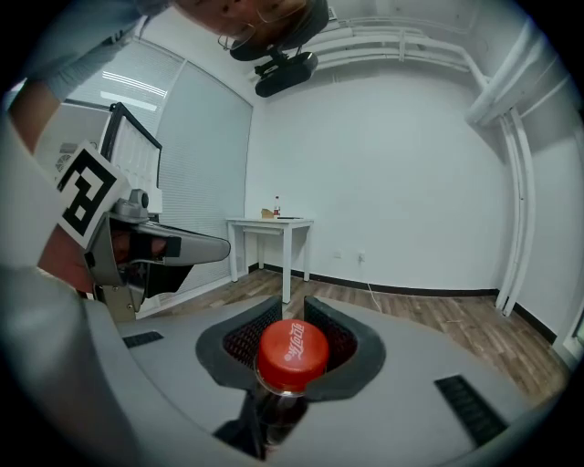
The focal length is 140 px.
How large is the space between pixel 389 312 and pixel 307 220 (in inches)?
45.78

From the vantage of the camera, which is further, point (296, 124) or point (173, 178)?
point (296, 124)

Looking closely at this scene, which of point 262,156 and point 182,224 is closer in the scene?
point 182,224

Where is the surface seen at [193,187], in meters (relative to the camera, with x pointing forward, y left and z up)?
(1.082, 0.921, 0.391)

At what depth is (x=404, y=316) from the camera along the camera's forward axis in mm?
843

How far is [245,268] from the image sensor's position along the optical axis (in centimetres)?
174.5

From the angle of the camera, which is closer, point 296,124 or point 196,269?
point 196,269

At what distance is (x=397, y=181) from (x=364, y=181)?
0.333m

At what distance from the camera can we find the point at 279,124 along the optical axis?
1659mm

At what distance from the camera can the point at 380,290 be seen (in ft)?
4.190

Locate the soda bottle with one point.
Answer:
(292, 353)

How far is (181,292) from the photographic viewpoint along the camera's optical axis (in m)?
0.999

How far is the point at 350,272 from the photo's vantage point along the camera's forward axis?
143.3 centimetres

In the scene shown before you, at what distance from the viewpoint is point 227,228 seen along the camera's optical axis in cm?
148.7

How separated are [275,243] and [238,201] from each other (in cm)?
72.7

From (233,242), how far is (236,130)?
4.425 feet

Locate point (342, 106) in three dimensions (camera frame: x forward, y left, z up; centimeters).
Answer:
(125.8, -58.7, 147.3)

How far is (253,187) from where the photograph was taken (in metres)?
1.732
